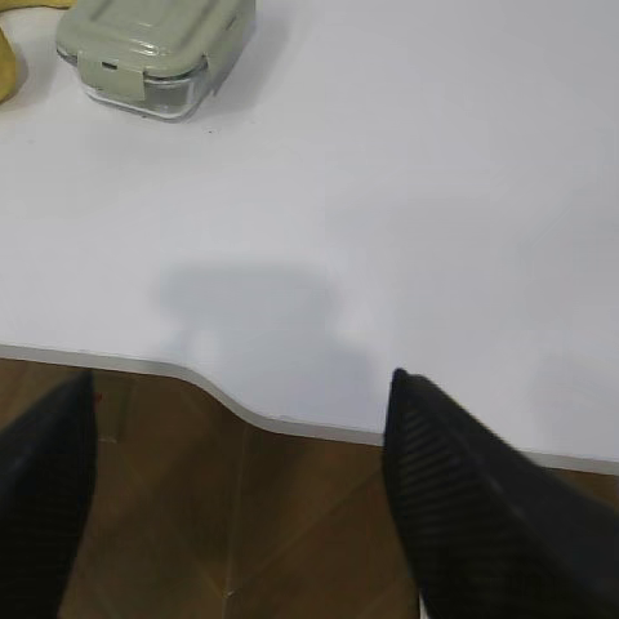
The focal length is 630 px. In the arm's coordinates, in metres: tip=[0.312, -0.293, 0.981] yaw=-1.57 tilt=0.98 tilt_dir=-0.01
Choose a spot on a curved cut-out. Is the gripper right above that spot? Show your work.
Curved cut-out: pixel (231, 393)
Spot straight below the gripper: (224, 570)
Gap right in the image ~ 0.004 m
Gap up in the image ~ 0.084 m
Image right, in the arm's axes = (cos(yaw), sin(yaw)) = (cos(-1.57), sin(-1.57)) = (0.001, -1.000)
Image up, in the arm's axes = (-sin(yaw), cos(yaw)) = (1.000, 0.001)
Move = gap right * image right + gap up * image up = 0.004 * (0.001, -1.000) + 0.084 * (1.000, 0.001) = (0.084, -0.004) m
Goal = tip + move = (0.312, -0.293) + (0.084, -0.004) = (0.396, -0.297) m
Length of the move = sqrt(0.084**2 + (-0.004)**2) = 0.084 m
Lined up (within 0.02 m)? 0.084 >= 0.02, so no
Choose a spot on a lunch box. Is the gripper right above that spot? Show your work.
Lunch box: pixel (155, 49)
Spot straight below the gripper: (224, 570)
Gap right in the image ~ -0.043 m
Gap up in the image ~ 0.290 m
Image right, in the arm's axes = (cos(yaw), sin(yaw)) = (cos(-1.57), sin(-1.57)) = (0.001, -1.000)
Image up, in the arm's axes = (-sin(yaw), cos(yaw)) = (1.000, 0.001)
Move = gap right * image right + gap up * image up = -0.043 * (0.001, -1.000) + 0.290 * (1.000, 0.001) = (0.290, 0.043) m
Goal = tip + move = (0.312, -0.293) + (0.290, 0.043) = (0.602, -0.250) m
Length of the move = sqrt(0.290**2 + 0.043**2) = 0.293 m
Lined up (within 0.02 m)? 0.293 >= 0.02, so no
